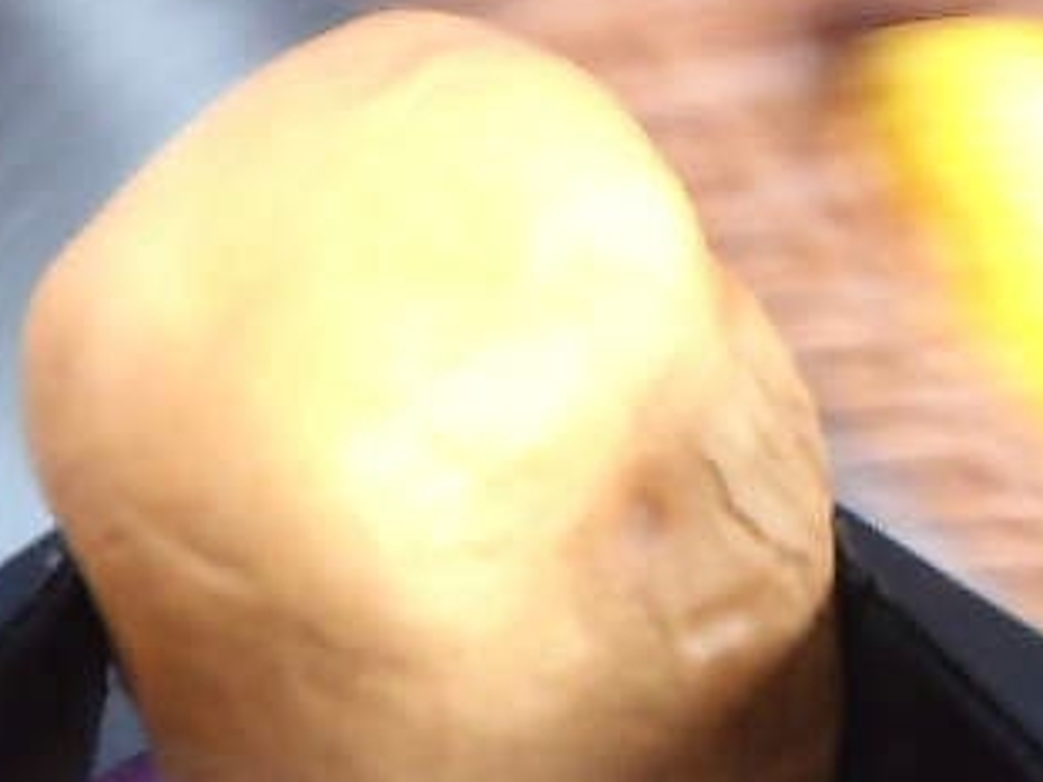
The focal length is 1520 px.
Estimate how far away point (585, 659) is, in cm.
9.3
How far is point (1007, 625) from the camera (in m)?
0.106
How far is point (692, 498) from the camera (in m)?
0.097
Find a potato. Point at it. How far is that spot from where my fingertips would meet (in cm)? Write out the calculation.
Where the fingertips would meet: pixel (456, 554), depth ≈ 13.3 cm
Potato: pixel (427, 448), depth ≈ 8.7 cm
Ahead = object depth − fingertip depth = 8.7 − 13.3 = -4.6 cm
Right of the fingertips ≈ -0.2 cm
Down from the fingertips ≈ -1.5 cm
Straight-line distance = √(ahead² + right² + down²) = √((-4.6)² + (-0.2)² + (-1.5)²) = 4.8 cm
